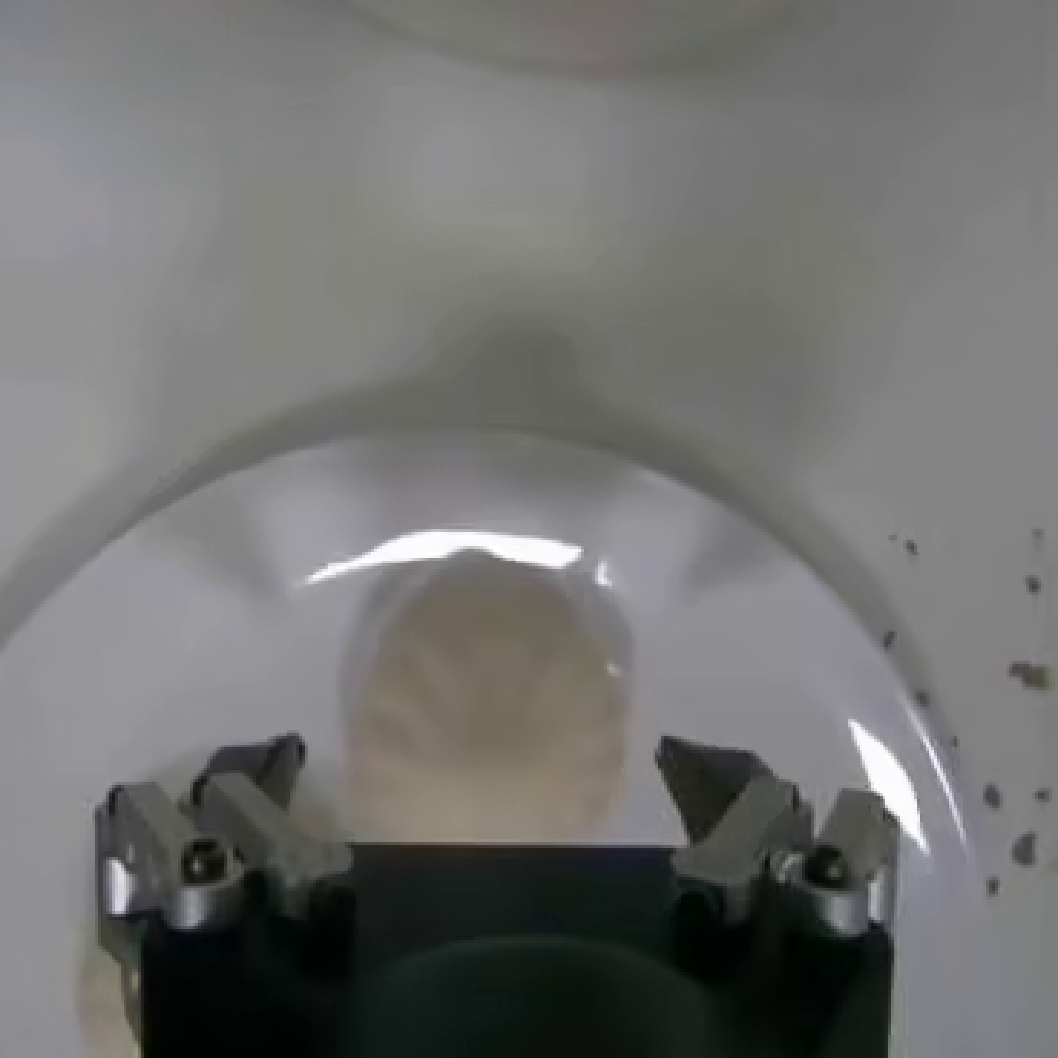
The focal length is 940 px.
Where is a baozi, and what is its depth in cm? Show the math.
Location: (484, 700)
Edge pixels: (349, 700), (625, 700)
Apparent size = 625 − 349 = 276 px
True size ≈ 8.2 cm
Depth = focal length × true size ÷ apparent size = 940 × 8.2 ÷ 276 = 27.9 cm
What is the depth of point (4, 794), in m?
0.253
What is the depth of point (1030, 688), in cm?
30.3
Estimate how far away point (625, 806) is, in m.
0.281
